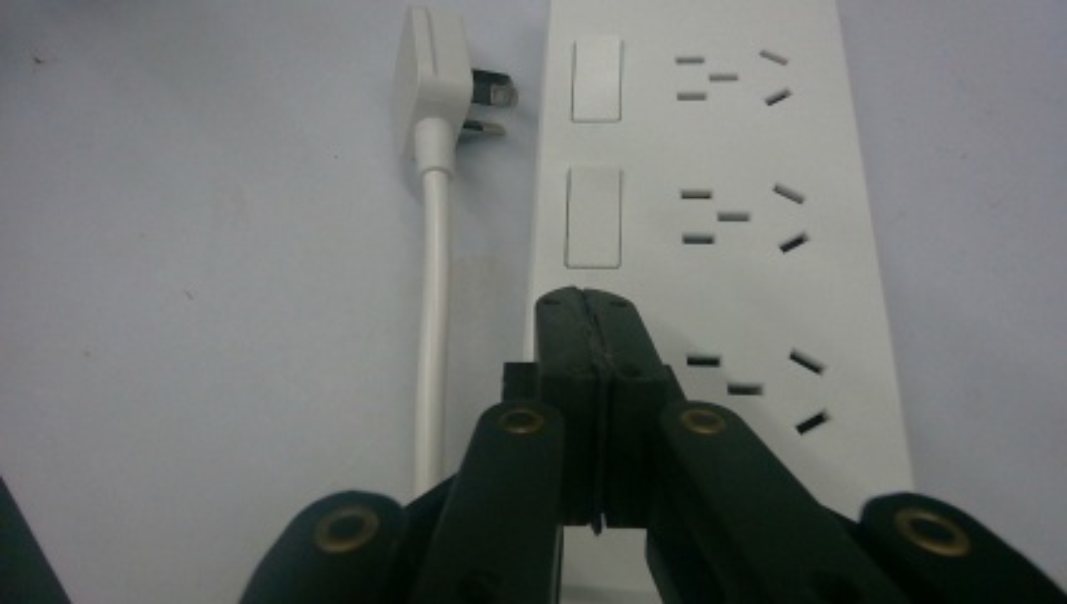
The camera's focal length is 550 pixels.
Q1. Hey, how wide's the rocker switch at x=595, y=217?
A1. roughly 1.3cm

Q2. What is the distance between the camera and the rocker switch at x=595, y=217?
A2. roughly 13.9cm

